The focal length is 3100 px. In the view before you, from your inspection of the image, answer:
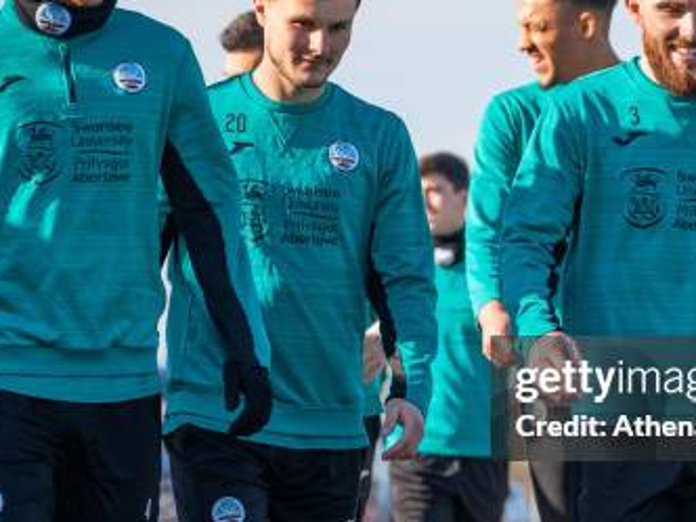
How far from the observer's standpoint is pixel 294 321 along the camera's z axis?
921cm

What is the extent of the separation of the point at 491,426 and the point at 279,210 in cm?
446

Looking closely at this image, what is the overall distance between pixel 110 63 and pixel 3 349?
0.80 meters

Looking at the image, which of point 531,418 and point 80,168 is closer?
point 80,168

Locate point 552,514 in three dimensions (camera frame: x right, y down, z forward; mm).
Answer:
(722, 896, 10949)

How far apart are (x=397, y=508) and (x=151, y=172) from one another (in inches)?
221

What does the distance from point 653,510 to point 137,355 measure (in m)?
1.51

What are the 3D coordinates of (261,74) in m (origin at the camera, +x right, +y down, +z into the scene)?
(-0.27, -0.57, 9.47)

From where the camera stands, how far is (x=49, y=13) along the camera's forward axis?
318 inches

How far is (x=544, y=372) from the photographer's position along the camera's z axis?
8223mm

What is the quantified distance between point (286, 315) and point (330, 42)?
82cm

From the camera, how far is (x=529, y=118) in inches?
433

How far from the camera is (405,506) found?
1351cm

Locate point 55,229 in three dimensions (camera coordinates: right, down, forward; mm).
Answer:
(-747, -80, 7925)

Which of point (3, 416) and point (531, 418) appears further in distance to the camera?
point (531, 418)

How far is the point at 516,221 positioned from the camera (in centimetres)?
863

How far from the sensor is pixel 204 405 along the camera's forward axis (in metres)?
8.98

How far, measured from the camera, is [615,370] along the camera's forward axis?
8.61m

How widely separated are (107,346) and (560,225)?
1408mm

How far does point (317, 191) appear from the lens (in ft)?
30.4

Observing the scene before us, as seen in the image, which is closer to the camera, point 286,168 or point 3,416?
point 3,416
